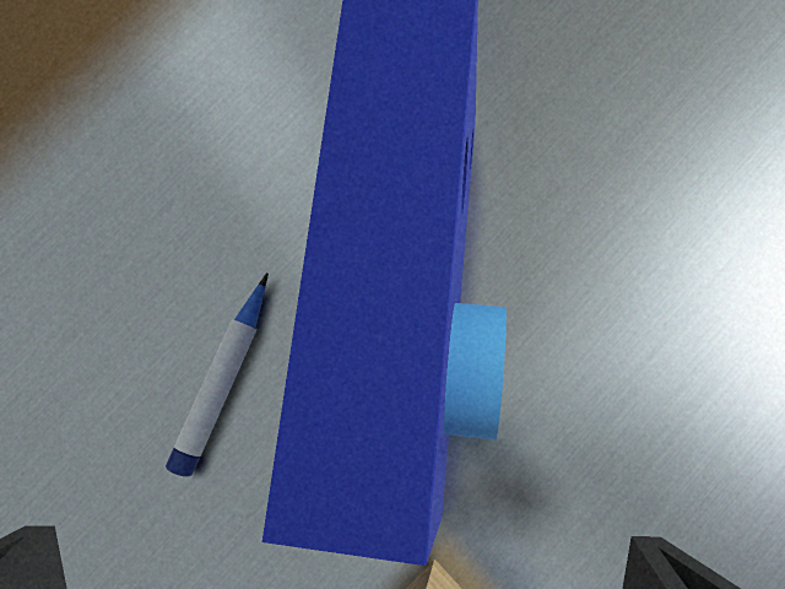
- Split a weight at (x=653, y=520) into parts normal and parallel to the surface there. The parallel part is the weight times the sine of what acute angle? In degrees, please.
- 0°.
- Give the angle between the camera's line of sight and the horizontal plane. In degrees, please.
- 74°.
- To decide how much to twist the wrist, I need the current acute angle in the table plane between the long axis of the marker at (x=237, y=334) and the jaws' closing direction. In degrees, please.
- 69°.
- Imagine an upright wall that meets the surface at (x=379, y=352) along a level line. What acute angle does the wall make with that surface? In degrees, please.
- 90°.
